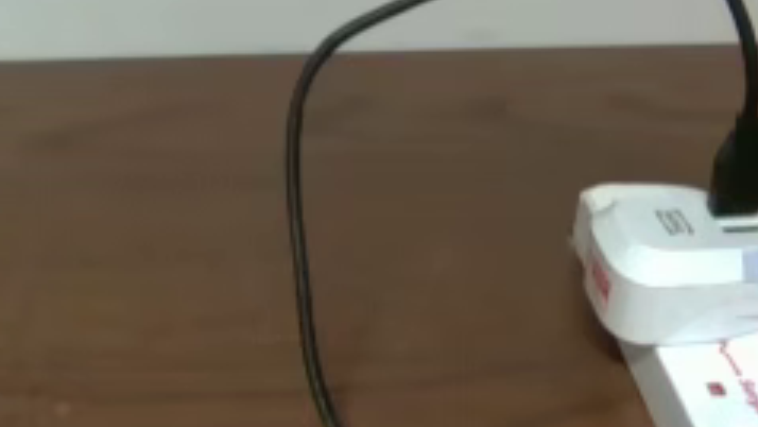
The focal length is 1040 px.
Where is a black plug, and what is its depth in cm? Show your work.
Location: (737, 189)
Opposite edges: (733, 214), (747, 116)
Apparent span = √((747 − 733)² + (214 − 116)²) = 99 px
Physical span ≈ 3.4 cm
Depth = focal length × physical span ÷ apparent span = 1040 × 3.4 ÷ 99 = 35.7 cm
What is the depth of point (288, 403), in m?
0.354
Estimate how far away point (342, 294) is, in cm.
40.6
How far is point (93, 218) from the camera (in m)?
0.463
